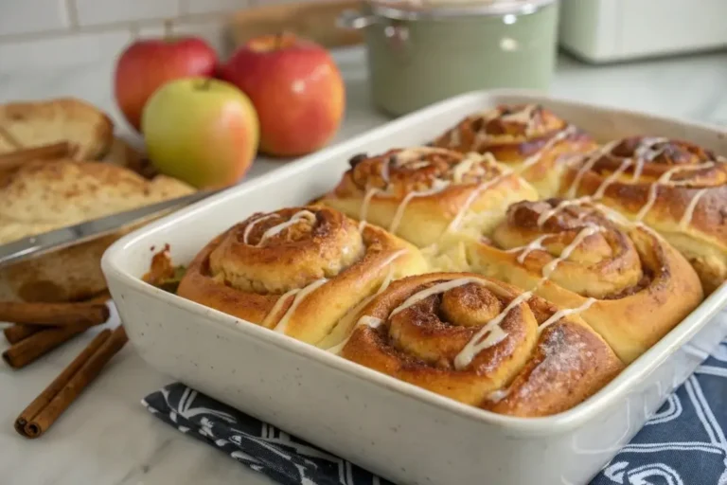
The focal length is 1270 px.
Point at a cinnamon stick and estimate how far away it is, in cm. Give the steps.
Position in the image: (75, 383)
Opposite edges: (26, 437), (124, 330)
Apparent size = √((124 − 26)² + (437 − 330)²) = 145 px
Physical size ≈ 6.3 cm
Depth = focal length × physical size / apparent size = 1270 × 6.3 / 145 = 55.2 cm
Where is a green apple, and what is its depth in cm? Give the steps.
Position in the image: (201, 132)
Opposite edges: (145, 106), (254, 155)
Apparent size = √((254 − 145)² + (155 − 106)²) = 120 px
Physical size ≈ 6.8 cm
Depth = focal length × physical size / apparent size = 1270 × 6.8 / 120 = 72.0 cm
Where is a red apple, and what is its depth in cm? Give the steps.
Position in the image: (290, 92)
Opposite edges: (256, 38), (323, 145)
Apparent size = √((323 − 256)² + (145 − 38)²) = 126 px
Physical size ≈ 7.7 cm
Depth = focal length × physical size / apparent size = 1270 × 7.7 / 126 = 77.6 cm
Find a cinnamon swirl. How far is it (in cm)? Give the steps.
Position in the image: (480, 344)
Opposite edges: (358, 318), (619, 369)
Apparent size = √((619 − 358)² + (369 − 318)²) = 266 px
Physical size ≈ 10.3 cm
Depth = focal length × physical size / apparent size = 1270 × 10.3 / 266 = 49.2 cm
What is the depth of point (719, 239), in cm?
58.4
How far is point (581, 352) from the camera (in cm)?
49.8
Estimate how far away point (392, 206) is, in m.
0.599
